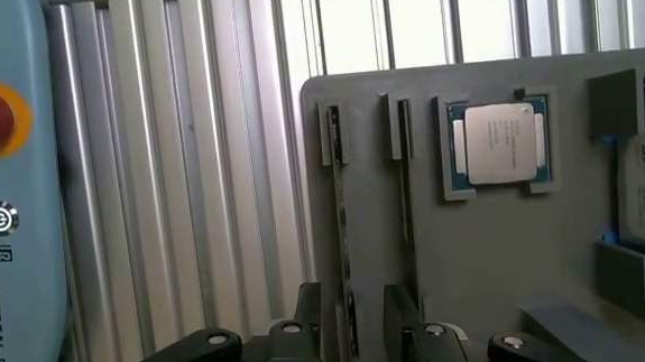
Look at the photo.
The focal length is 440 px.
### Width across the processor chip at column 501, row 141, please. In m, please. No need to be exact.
0.04 m.

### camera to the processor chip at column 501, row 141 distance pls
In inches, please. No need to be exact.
9 in.

